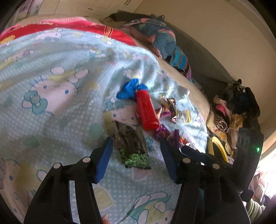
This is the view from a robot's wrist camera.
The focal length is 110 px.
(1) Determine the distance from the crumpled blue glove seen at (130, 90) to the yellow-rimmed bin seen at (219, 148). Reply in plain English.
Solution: Best guess: 54.4 centimeters.
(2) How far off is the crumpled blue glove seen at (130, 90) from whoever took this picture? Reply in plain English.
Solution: That's 23.6 centimeters.
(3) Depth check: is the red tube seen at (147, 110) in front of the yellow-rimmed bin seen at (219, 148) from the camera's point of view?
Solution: yes
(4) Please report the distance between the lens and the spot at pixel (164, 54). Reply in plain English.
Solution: 96.1 centimeters or so.
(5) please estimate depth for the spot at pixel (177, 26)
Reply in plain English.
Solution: That's 147.0 centimeters.
